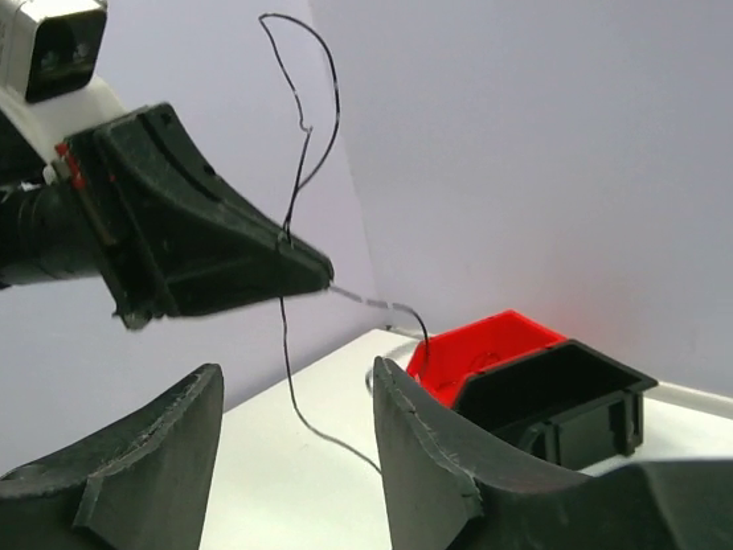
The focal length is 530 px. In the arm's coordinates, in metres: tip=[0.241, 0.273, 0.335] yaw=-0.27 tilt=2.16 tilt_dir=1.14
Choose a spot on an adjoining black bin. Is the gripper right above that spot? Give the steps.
Adjoining black bin: pixel (578, 422)
Spot straight below the gripper: below the image
Offset right in the image ≈ 0.202 m
Offset up in the image ≈ 0.303 m
Image right, in the arm's axes = (cos(yaw), sin(yaw)) = (cos(-0.27), sin(-0.27)) = (0.964, -0.267)
Image up, in the arm's axes = (-sin(yaw), cos(yaw)) = (0.267, 0.964)
Move = offset right · image right + offset up · image up = 0.202 · (0.964, -0.267) + 0.303 · (0.267, 0.964) = (0.276, 0.238) m
New position = tip + move = (0.241, 0.273) + (0.276, 0.238) = (0.517, 0.511) m
Distance to move = √(0.276² + 0.238²) = 0.364 m
Lined up (within 0.02 m)? 0.364 ≥ 0.02, so no
